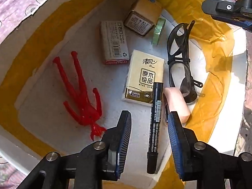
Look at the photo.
Ranking the foam box at column 19, row 44 and the staple box at column 113, row 43 by distance from the camera, which comes out farther?
=> staple box
Quick check: the staple box at column 113, row 43 wider than 5 cm?
=> no
Which one is less deep in the scene, the green tape roll at column 158, row 31 or the black marker at column 155, row 126?
=> black marker
